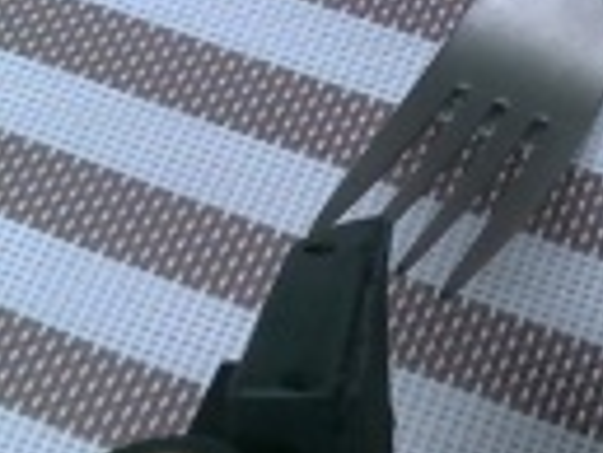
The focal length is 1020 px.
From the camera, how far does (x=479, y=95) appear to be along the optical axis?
0.454ft

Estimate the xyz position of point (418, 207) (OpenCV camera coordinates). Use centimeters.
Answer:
(1.6, -0.3, 13.6)

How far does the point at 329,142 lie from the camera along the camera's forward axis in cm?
14.2

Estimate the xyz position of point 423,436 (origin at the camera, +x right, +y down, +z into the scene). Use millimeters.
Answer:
(15, 26, 126)

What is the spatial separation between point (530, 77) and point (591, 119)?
10mm

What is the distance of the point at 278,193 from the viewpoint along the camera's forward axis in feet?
0.46

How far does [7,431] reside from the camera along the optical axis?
0.442 ft

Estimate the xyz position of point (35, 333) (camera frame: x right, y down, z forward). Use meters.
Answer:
(-0.034, 0.014, 0.139)

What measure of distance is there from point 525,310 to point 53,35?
0.259 feet

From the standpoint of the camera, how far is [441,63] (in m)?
0.14

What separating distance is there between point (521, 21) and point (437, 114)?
19 millimetres

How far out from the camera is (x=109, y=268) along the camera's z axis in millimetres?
140

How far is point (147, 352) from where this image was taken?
0.14m

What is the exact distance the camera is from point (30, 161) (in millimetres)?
148

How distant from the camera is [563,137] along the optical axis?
0.14 meters

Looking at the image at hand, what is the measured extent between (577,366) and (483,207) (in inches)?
0.97
